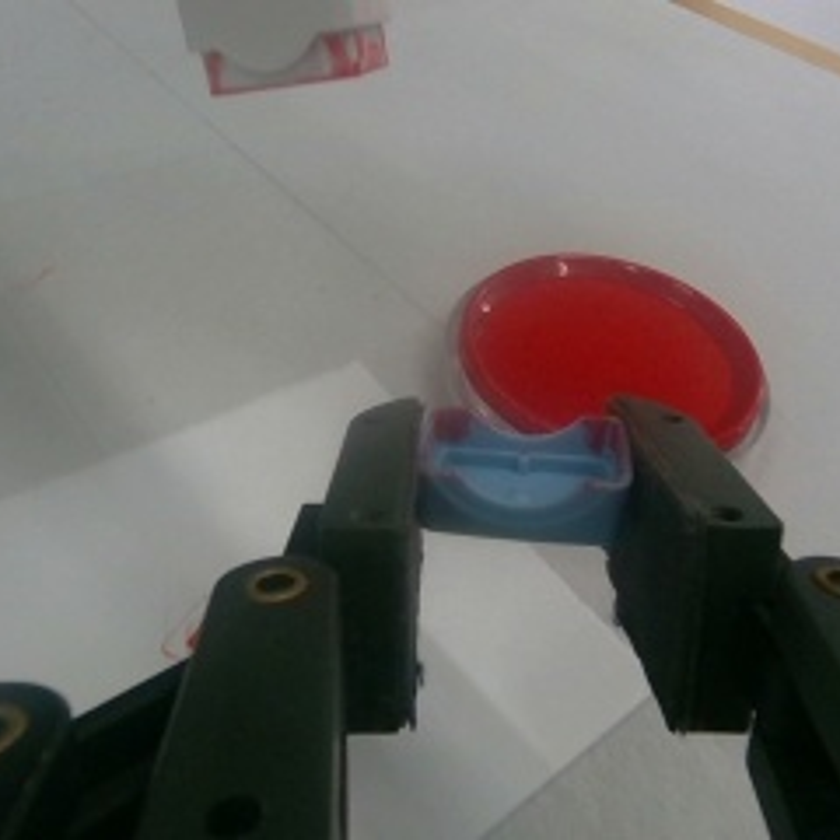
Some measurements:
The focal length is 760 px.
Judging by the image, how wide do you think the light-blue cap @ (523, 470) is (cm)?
Probably around 1.1 centimeters.
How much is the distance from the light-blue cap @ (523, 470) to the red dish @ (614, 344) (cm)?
Best guess: 11.8 centimeters.
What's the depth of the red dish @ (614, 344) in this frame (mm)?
191 millimeters from the camera.
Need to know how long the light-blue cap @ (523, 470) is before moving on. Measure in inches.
That's around 0.9 inches.
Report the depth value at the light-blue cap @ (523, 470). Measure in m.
It's about 0.080 meters away.
